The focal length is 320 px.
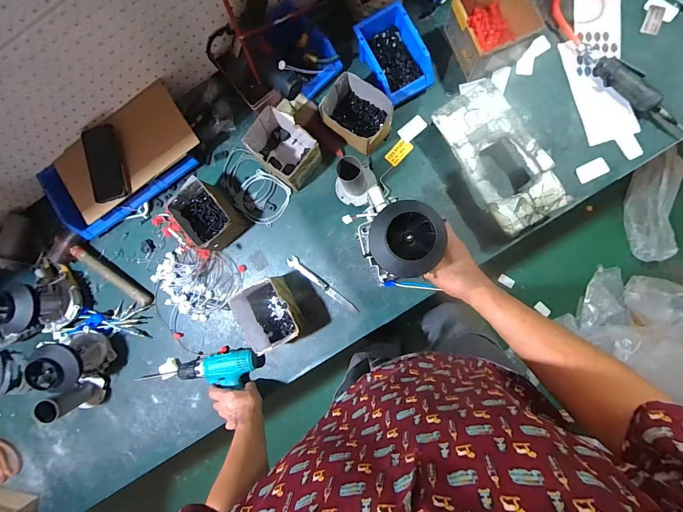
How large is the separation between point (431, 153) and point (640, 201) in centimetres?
116.1

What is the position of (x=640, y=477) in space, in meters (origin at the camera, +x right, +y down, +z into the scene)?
(0.228, 0.169, 0.246)

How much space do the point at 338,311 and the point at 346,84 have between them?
529 millimetres

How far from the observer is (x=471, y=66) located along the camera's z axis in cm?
70.6

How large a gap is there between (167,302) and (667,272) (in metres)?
1.934

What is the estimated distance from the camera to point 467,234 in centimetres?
74.9

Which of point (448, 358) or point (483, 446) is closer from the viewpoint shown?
point (483, 446)

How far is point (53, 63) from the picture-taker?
59.8 centimetres

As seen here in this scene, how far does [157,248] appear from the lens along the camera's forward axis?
2.686 feet

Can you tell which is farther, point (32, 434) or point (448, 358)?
point (32, 434)

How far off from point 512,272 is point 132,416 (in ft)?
4.689

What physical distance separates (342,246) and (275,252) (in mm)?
166

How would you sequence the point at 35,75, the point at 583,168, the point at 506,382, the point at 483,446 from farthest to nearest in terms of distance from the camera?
1. the point at 583,168
2. the point at 35,75
3. the point at 506,382
4. the point at 483,446

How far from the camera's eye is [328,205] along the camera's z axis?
30.39 inches

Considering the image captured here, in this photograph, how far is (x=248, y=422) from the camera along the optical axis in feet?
1.958

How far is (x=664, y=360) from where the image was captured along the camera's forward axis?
1179 mm

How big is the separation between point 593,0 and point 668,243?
41.30 inches

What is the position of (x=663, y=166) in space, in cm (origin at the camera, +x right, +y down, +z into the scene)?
(125.5, -35.0, 126.0)

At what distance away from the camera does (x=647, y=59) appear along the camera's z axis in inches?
27.99

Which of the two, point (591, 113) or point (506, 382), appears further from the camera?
point (591, 113)

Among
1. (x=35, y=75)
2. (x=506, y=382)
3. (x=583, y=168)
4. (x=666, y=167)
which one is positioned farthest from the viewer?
(x=666, y=167)

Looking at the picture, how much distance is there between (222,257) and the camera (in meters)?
0.806

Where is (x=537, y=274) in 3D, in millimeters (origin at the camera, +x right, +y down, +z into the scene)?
(856, 79, 1413)
